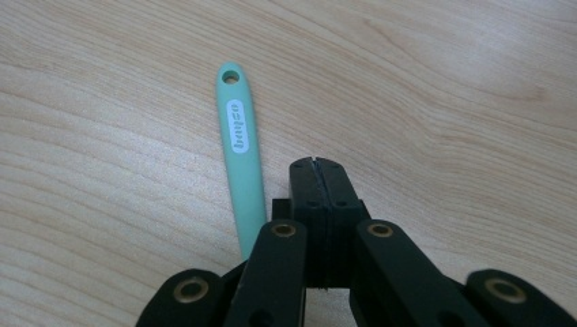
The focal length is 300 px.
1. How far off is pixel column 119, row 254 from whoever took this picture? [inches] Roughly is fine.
4 in
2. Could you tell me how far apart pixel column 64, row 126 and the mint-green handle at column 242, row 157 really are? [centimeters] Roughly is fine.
8 cm
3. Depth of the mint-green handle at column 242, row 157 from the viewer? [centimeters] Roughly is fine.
12 cm
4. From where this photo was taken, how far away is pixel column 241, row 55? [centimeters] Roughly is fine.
14 cm
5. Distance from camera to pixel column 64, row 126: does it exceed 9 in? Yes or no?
no
